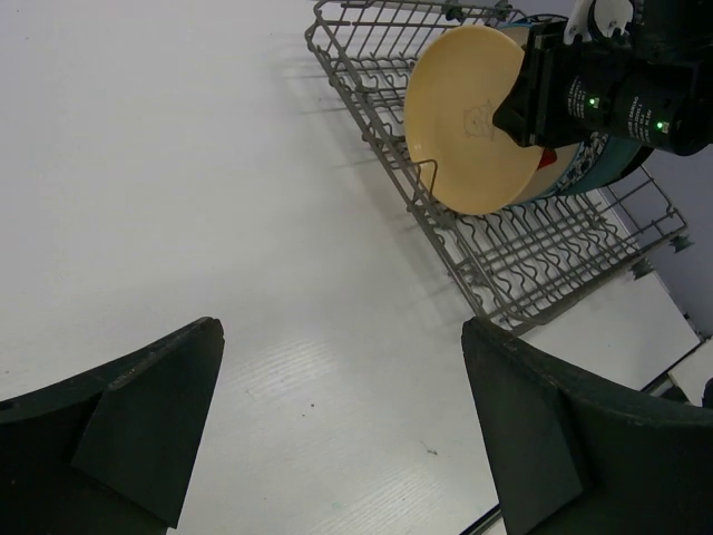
How far from the camera would you say the spot at [411, 156] is in inches? Just the number.
20.9

Any rack in view?
yes

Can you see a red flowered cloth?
no

I'd like the distance from the camera to the spot at [138, 154]. Give it in inches. Just the number.
16.5

